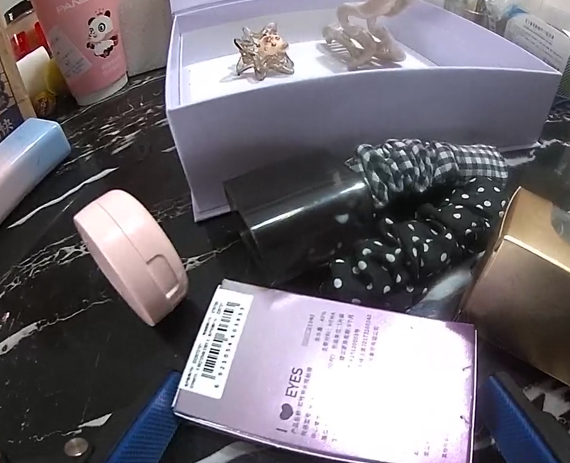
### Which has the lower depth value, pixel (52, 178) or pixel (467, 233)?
pixel (467, 233)

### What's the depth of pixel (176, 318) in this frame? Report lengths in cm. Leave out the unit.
13.4

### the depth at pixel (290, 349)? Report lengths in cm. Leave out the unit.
10.5

